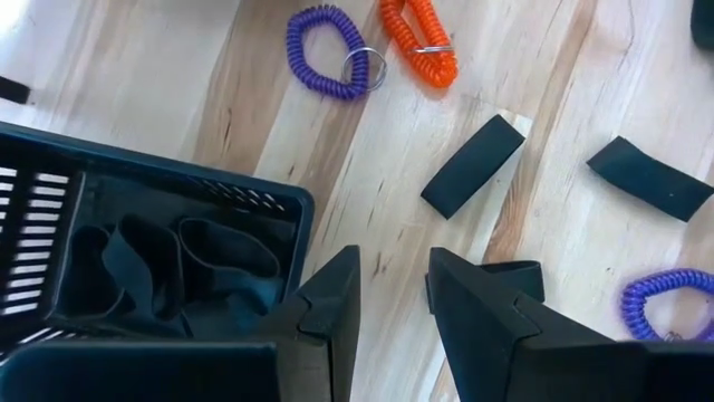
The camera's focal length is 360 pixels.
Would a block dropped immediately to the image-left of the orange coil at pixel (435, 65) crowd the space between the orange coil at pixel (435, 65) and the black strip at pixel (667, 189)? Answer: no
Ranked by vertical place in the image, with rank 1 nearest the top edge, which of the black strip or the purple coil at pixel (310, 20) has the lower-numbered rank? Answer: the purple coil
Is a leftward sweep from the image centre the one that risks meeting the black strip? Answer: no
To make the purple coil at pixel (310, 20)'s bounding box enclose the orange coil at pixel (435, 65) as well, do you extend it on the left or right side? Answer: right
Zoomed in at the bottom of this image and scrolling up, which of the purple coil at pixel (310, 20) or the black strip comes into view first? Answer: the black strip
